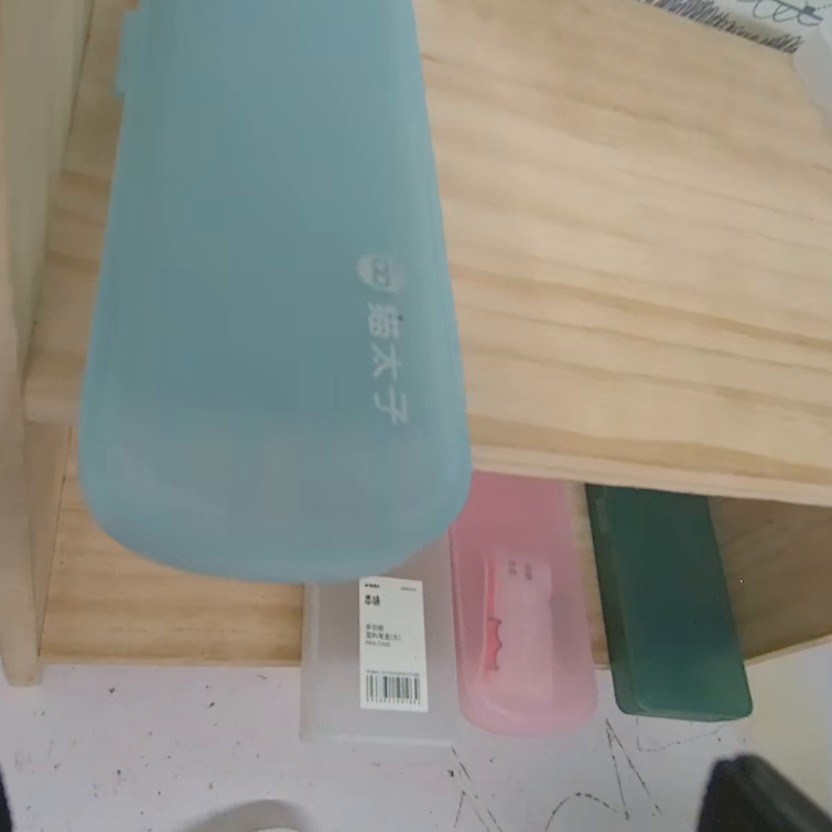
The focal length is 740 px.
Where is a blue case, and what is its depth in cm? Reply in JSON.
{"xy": [271, 195], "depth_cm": 15.8}
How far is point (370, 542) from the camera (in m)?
0.132
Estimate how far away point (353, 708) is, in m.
0.323
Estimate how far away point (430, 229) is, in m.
0.171
